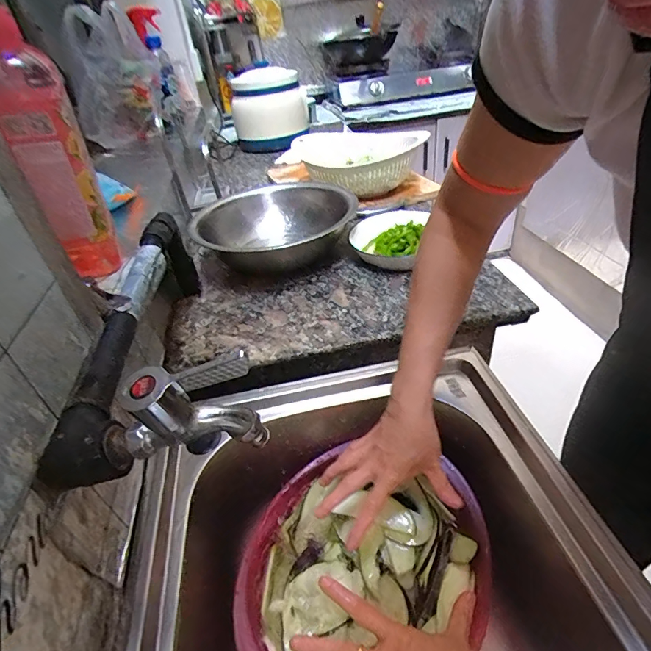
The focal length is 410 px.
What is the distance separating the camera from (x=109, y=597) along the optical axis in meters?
0.301

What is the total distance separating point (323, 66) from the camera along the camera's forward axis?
5.856ft

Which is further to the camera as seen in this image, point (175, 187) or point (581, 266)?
point (581, 266)

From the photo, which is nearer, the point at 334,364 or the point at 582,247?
the point at 334,364

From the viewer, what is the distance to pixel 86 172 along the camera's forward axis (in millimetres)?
419

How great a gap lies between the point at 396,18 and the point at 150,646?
7.118ft

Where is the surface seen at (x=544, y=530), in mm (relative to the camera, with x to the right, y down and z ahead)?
(229, 215, 426)

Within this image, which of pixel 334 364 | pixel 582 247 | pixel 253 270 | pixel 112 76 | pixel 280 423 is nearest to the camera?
pixel 280 423

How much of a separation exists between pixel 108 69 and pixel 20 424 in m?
0.898

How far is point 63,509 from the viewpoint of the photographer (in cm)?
26.6

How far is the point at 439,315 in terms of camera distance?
409mm

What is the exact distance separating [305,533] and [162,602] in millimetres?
165

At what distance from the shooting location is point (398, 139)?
847 mm

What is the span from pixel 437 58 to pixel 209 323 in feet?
5.916

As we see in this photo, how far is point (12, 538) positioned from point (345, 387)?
1.036 feet

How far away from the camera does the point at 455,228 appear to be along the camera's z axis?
0.395 m

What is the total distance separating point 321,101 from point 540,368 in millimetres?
1490

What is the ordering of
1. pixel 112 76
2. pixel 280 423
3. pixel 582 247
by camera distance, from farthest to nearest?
pixel 582 247 → pixel 112 76 → pixel 280 423

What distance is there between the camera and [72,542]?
27.1cm

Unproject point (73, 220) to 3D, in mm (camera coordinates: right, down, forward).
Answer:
(-266, -111, 430)

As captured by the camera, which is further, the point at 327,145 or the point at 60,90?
the point at 327,145

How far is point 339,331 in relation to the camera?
0.528m

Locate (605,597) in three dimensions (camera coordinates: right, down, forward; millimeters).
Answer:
(210, 205, 307)
